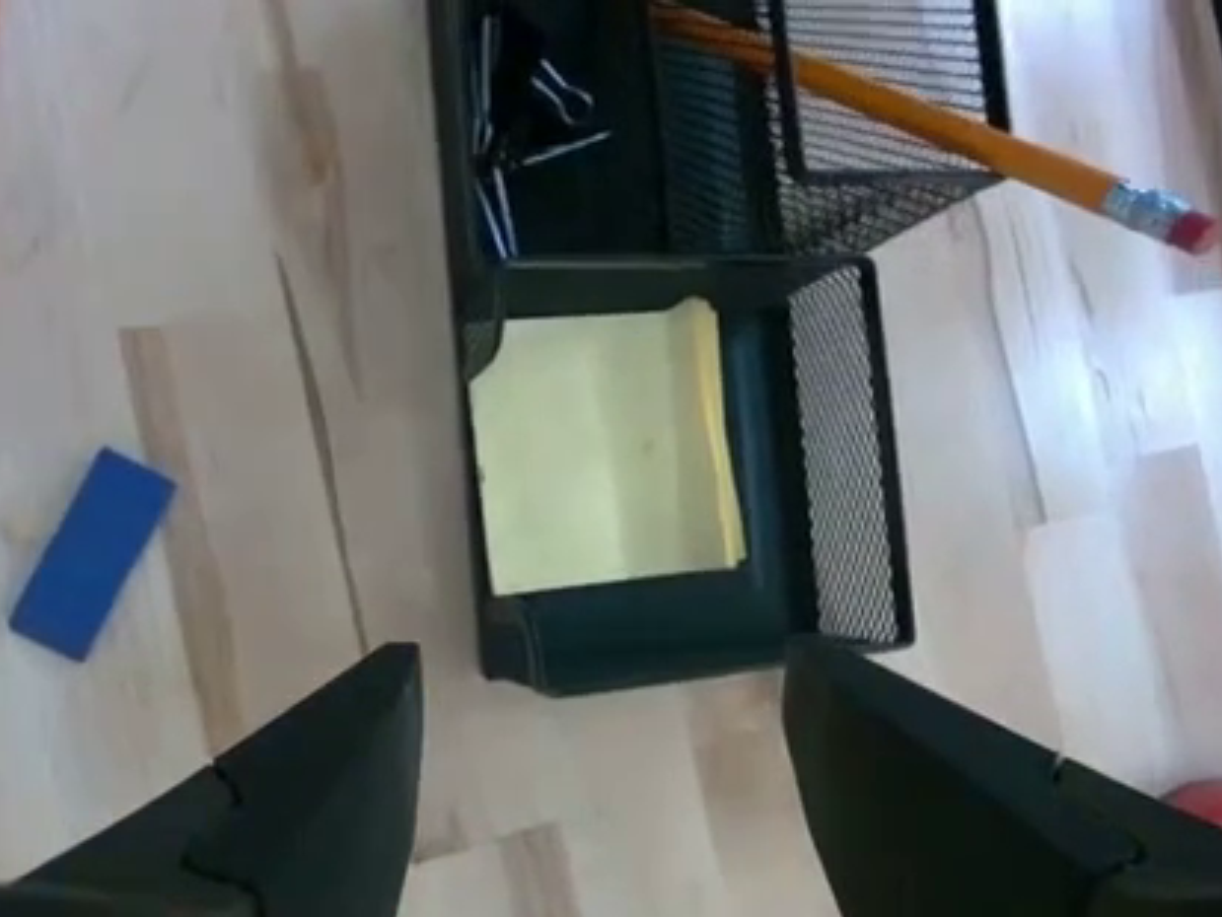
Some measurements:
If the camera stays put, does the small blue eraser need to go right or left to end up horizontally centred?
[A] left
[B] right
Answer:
B
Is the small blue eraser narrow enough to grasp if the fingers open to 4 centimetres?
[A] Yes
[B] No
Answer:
A
